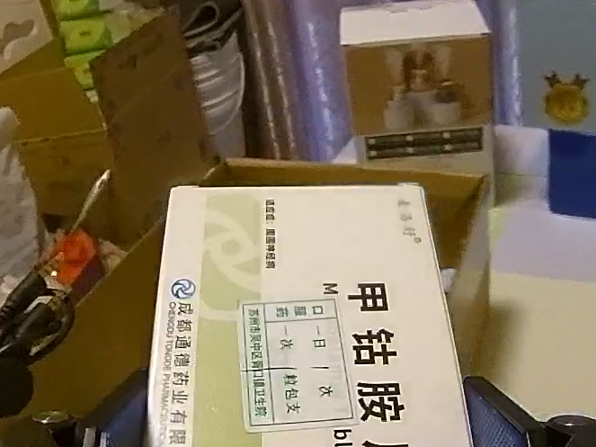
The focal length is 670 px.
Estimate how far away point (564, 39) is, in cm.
53.1
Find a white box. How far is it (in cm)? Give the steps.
Location: (308, 434)
Opposite edges: (149, 382), (461, 387)
Apparent span = √((461 - 149)² + (387 - 382)²) = 312 px
True span ≈ 6.3 cm
Distance = focal length · true span / apparent span = 670 · 6.3 / 312 = 13.5 cm
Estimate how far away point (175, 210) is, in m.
0.161
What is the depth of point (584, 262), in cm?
56.2
